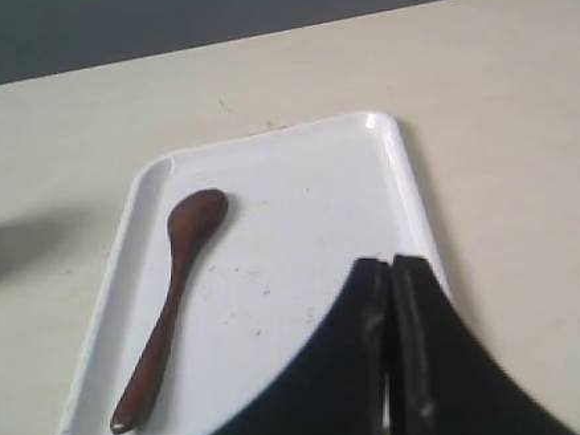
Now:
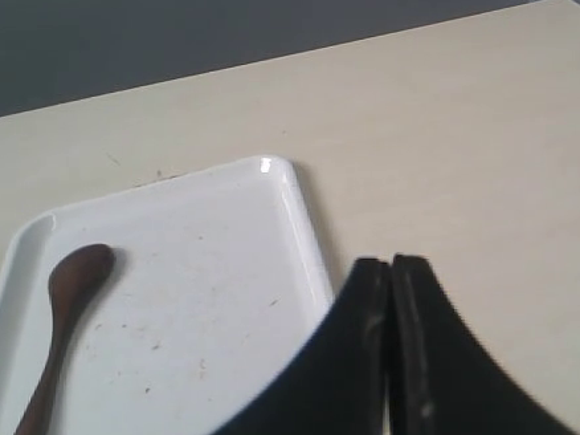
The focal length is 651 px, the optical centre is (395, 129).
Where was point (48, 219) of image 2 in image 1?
[167, 161]
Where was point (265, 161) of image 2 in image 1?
[370, 116]
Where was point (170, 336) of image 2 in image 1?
[279, 283]
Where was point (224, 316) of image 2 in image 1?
[330, 268]
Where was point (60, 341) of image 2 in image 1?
[178, 280]
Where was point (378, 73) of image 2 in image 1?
[485, 31]
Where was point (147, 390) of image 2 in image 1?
[258, 333]
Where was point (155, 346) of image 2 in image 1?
[266, 292]
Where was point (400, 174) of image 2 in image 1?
[507, 137]
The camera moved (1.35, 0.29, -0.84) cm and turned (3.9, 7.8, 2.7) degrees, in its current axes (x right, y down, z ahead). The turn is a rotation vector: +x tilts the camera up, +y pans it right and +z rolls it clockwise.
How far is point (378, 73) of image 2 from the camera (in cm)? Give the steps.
Match in image 1: (485, 31)
Lens distortion: small
Corrected for the turn = (485, 31) rotated by (-3.9, -7.8, -2.7) degrees = (392, 75)
Parallax in x = 392 - 378 = 14 px
Pixels from centre = 392 - 395 = -3 px
Depth = (focal length * move right - pixels from centre * move ahead) / parallax = (651 * 1.35 - (-3) * (-0.84)) / 14 = (878.85 - 2.52) / 14 = 876.33 / 14 = 62.6 cm
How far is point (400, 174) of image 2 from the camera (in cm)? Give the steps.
Match in image 1: (507, 137)
Lens distortion: small
Corrected for the turn = (507, 137) rotated by (-3.9, -7.8, -2.7) degrees = (419, 178)
Parallax in x = 419 - 400 = 19 px
Pixels from centre = 419 - 395 = 24 px
Depth = (focal length * move right - pixels from centre * move ahead) / parallax = (651 * 1.35 - 24 * (-0.84)) / 19 = (878.85 - (-20.16)) / 19 = 899.01 / 19 = 47.3 cm
